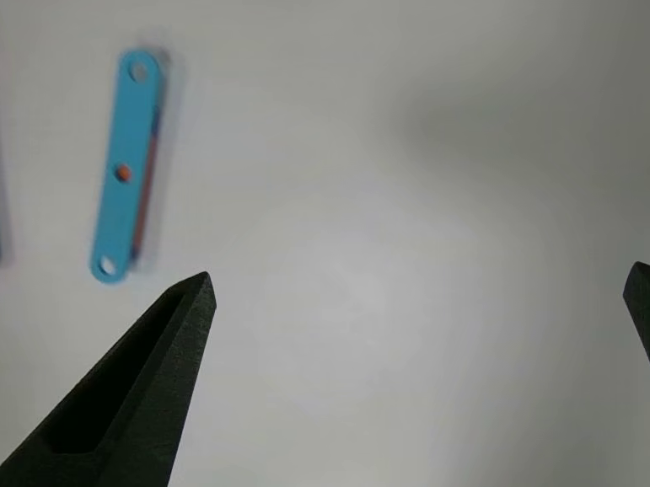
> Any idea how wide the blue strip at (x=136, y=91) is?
About 2.1 centimeters.
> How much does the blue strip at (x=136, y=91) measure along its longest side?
About 11.8 centimeters.
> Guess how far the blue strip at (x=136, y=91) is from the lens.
About 26.5 centimeters.
